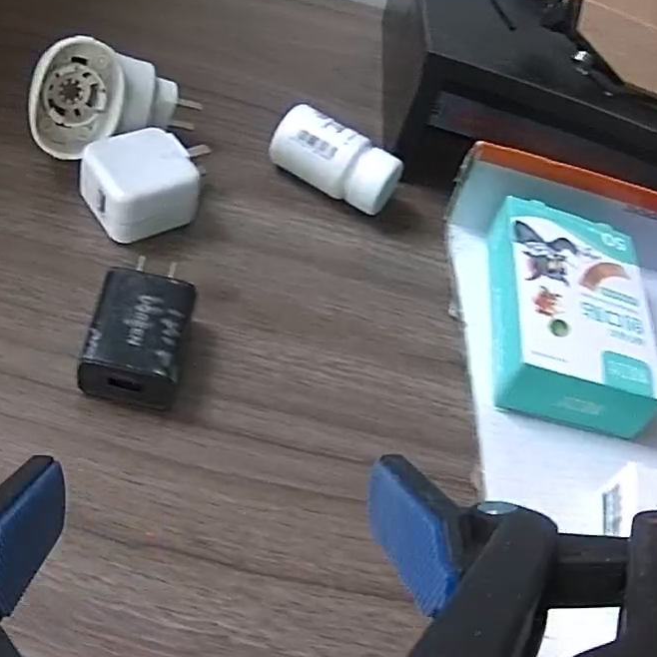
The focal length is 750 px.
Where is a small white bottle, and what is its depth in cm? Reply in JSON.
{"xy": [334, 159], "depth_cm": 33.3}
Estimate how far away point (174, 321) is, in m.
0.265
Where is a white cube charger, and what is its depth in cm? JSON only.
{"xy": [138, 189], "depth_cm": 29.6}
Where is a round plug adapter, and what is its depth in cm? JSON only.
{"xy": [88, 99], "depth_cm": 32.3}
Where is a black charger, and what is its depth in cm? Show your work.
Position in the image: (138, 340)
Edge pixels: (122, 405), (151, 272)
Apparent size = sqrt((151 - 122)**2 + (405 - 272)**2) = 136 px
Actual size ~ 5.0 cm
Distance from the camera = focal length * actual size / apparent size = 750 * 5.0 / 136 = 27.6 cm
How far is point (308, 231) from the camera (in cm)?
33.7
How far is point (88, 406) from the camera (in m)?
0.259
